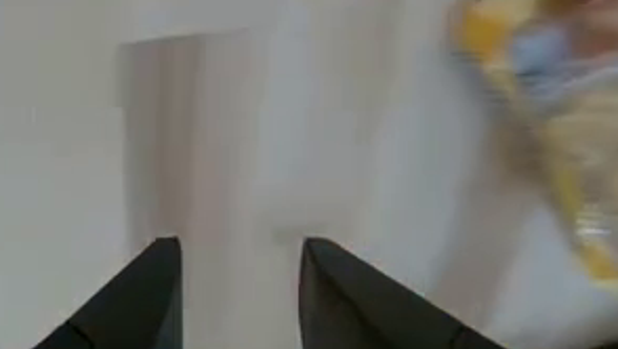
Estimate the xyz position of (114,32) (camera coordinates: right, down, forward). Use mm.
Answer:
(-48, -35, 162)

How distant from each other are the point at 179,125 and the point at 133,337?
12.5 centimetres

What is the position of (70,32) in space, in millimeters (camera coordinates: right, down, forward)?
(-58, -35, 156)

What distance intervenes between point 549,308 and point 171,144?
0.242 meters

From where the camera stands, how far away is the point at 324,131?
8.56 inches

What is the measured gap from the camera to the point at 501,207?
0.951 feet

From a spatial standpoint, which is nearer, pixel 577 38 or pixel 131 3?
pixel 131 3

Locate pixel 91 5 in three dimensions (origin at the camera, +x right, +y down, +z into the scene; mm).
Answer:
(-52, -41, 155)

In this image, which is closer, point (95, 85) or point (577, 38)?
point (95, 85)

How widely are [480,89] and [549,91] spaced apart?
0.101 feet

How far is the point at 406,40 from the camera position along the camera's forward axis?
21.3 cm

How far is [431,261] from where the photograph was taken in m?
0.289

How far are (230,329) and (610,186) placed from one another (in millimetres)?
139

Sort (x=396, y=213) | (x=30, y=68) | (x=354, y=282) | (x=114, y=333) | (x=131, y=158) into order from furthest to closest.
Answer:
(x=396, y=213) > (x=131, y=158) > (x=30, y=68) > (x=354, y=282) > (x=114, y=333)

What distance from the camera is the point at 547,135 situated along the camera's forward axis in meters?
0.230

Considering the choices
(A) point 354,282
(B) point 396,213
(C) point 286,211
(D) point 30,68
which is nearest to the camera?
(A) point 354,282

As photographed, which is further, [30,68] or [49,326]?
[49,326]

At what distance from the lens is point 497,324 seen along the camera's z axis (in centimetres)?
34.5

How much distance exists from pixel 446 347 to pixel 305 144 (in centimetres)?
14.7

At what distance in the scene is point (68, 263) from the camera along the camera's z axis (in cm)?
19.5

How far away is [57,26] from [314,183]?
0.104 m

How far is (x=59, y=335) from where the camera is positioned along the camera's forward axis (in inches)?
2.65

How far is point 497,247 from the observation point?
30.5 cm
